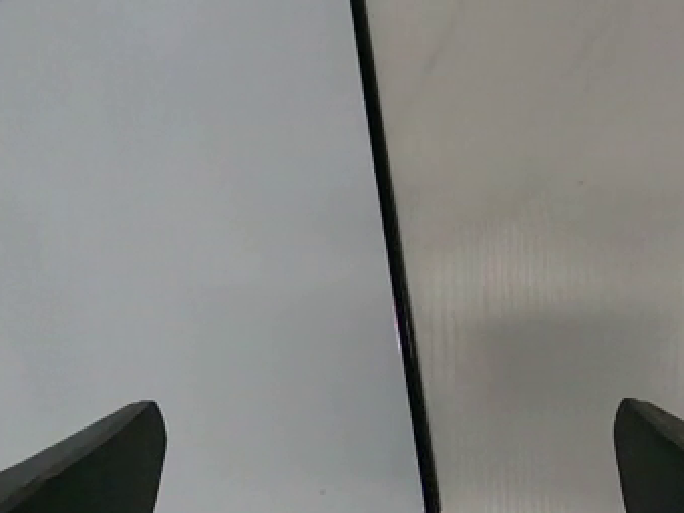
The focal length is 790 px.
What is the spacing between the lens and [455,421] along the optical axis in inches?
13.08

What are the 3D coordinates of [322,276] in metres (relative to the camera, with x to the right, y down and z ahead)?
(-0.008, 0.010, 0.354)

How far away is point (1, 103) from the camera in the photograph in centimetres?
41.5

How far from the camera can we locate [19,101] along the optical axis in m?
0.411

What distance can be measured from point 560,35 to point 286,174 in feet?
0.433

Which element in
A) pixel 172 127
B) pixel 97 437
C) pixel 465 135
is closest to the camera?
pixel 97 437

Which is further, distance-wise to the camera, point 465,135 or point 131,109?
point 131,109

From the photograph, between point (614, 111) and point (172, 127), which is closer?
point (614, 111)

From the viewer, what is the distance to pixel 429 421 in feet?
1.103

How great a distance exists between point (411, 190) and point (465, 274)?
1.74 inches

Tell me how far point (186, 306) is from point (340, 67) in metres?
0.131

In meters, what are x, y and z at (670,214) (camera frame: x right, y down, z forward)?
(0.132, -0.017, 0.310)

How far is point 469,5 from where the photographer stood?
34.3 cm

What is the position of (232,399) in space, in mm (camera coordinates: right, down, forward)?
(-50, 67, 363)

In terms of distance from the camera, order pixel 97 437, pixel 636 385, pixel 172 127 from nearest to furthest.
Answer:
pixel 97 437 < pixel 636 385 < pixel 172 127

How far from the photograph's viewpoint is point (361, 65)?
0.355m

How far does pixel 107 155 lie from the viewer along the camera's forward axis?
39.2 cm

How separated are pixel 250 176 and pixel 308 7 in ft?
0.262

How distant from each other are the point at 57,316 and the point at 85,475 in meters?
0.302

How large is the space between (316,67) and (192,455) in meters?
0.188

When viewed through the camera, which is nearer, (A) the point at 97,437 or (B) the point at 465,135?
(A) the point at 97,437

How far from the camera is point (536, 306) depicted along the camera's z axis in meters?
0.325

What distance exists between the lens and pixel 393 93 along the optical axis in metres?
0.351
